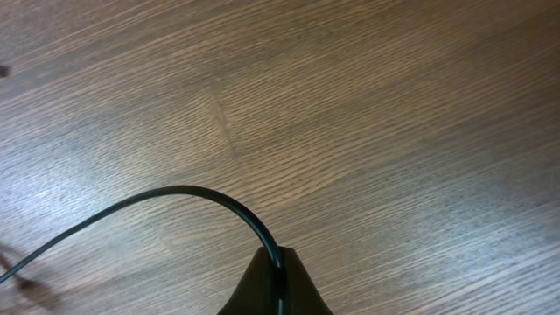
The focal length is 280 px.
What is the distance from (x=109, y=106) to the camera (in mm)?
205

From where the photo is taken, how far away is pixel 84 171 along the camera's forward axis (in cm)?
20.8

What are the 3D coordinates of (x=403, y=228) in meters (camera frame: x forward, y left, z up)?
(0.218, -0.098, -0.056)

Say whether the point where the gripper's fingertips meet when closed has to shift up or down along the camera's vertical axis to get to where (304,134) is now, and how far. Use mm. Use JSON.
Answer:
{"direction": "up", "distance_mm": 52}

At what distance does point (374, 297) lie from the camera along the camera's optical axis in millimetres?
221

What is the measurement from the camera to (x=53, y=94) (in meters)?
0.204

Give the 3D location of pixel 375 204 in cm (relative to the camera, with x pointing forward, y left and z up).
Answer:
(21.6, -7.5, -3.6)

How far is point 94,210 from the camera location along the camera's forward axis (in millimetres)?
210

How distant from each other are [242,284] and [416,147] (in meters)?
0.190

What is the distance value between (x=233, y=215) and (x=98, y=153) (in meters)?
0.109

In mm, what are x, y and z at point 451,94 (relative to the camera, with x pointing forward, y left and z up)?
(213, -131, 47)

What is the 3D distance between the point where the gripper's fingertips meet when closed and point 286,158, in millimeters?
122

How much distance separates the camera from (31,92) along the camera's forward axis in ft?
0.666

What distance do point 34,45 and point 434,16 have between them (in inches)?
11.46

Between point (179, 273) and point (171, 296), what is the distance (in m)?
0.019

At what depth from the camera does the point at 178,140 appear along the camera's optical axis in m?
0.209

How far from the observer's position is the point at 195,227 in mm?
213

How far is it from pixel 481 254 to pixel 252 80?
0.224 metres

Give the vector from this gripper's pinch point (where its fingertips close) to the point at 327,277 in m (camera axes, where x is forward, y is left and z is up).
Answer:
(0.124, -0.039, -0.059)

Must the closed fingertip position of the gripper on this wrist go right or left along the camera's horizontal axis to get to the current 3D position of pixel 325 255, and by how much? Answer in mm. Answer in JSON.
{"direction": "right", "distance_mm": 38}

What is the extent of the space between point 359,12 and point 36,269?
307 millimetres

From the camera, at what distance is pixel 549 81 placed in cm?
21.4
